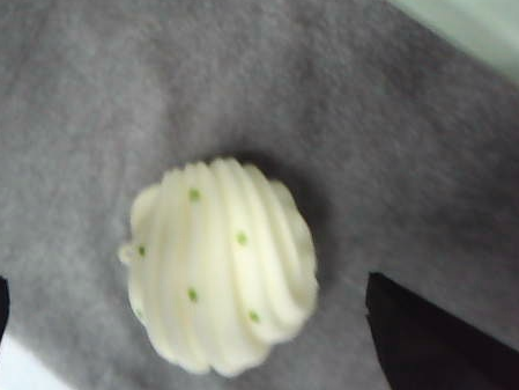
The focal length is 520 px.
width of the ridged bun (centimeters) = 5.4
camera depth of the ridged bun (centimeters) = 13.5
